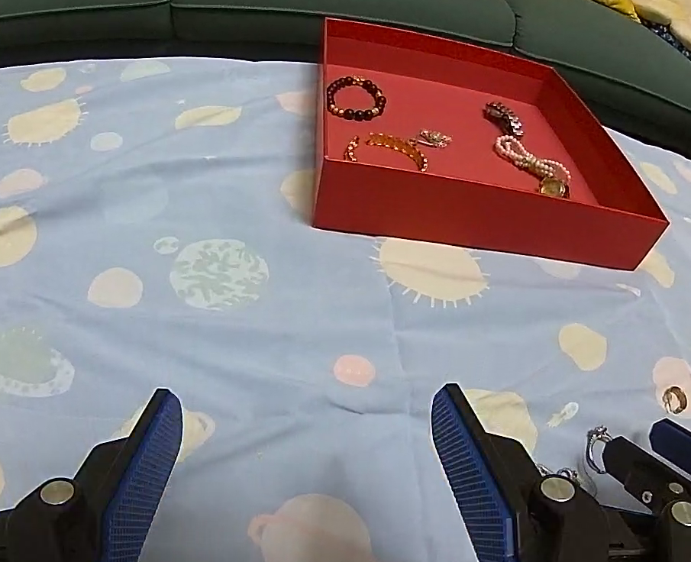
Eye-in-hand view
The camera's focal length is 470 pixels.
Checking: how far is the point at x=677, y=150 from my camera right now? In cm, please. 109.0 cm
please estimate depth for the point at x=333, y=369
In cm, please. 21.4 cm
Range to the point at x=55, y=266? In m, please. 0.221 m
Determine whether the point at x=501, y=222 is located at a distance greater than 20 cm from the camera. yep
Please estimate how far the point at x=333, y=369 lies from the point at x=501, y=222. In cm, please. 13.4 cm
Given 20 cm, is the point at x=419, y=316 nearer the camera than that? nope
